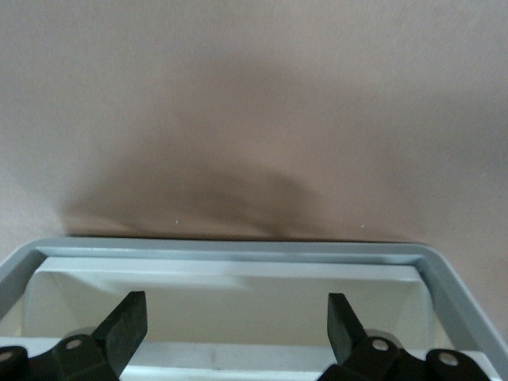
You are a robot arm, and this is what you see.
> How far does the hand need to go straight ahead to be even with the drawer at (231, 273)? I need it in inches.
About 1.0 inches.
